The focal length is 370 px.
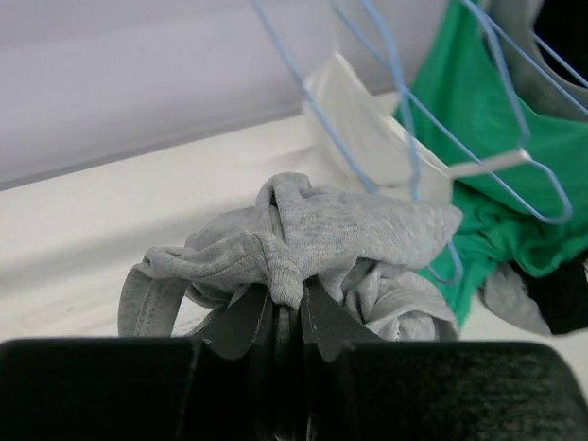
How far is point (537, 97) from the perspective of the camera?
1.372 feet

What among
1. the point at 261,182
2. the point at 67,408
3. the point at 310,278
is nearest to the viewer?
the point at 67,408

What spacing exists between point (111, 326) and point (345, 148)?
432 mm

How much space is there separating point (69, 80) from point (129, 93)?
3.44 inches

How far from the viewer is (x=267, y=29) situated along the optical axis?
624mm

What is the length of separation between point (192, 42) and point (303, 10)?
19.4cm

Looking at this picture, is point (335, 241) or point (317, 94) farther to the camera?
point (317, 94)

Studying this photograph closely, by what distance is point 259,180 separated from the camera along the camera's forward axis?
0.68 m

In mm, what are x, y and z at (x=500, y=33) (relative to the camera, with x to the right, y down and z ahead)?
(239, -216, 430)

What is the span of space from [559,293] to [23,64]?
0.86 metres

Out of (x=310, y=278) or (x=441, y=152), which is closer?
(x=310, y=278)

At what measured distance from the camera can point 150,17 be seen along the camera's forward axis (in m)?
0.54

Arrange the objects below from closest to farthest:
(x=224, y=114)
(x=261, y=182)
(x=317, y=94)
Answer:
1. (x=317, y=94)
2. (x=261, y=182)
3. (x=224, y=114)

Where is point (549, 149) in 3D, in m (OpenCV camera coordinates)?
(0.281, -0.077, 0.405)

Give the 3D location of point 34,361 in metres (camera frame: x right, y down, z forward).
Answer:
(-0.023, 0.013, 0.032)

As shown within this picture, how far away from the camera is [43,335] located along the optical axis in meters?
0.52

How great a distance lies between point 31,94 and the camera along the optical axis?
22.03 inches

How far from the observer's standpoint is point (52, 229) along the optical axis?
0.60 m

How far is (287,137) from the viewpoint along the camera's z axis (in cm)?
73.3

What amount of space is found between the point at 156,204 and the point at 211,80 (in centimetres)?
24.1

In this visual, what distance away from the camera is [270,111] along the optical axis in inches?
30.45

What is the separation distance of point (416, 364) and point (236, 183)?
652 mm

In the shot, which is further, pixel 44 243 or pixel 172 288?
pixel 44 243
